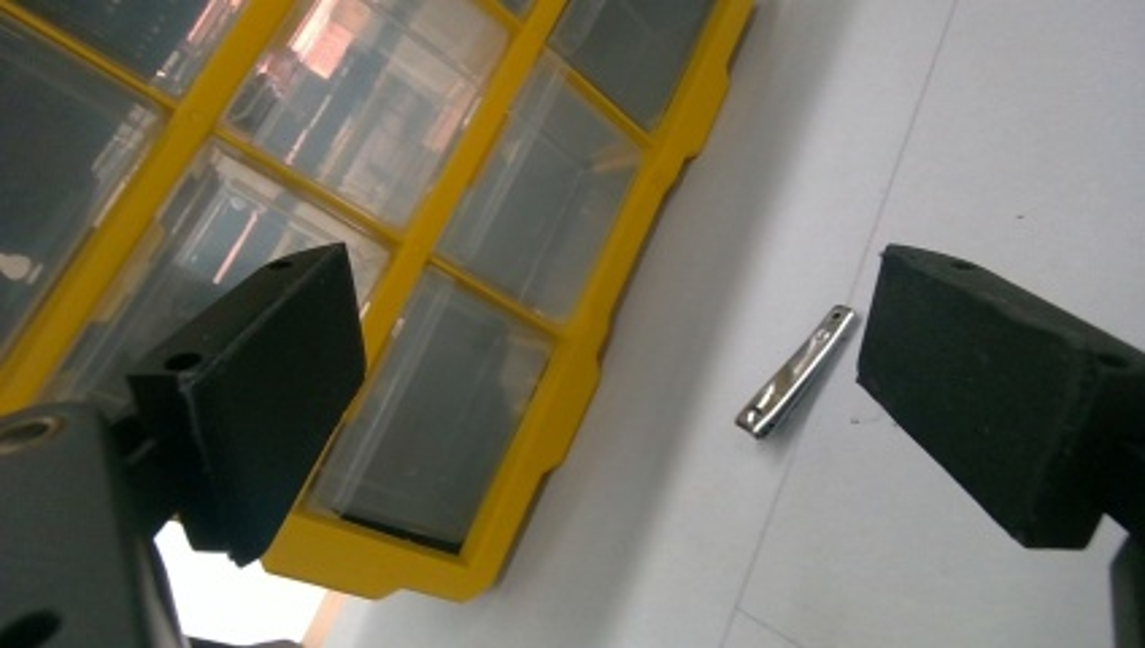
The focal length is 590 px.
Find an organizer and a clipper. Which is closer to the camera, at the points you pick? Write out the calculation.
Organizer: pixel (406, 271), depth ≈ 25.7 cm
Clipper: pixel (795, 371), depth ≈ 20.7 cm
Comparison: 20.7 < 25.7
Closer: clipper
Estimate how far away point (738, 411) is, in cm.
22.8
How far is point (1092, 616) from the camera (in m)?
0.128
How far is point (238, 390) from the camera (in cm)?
6.8
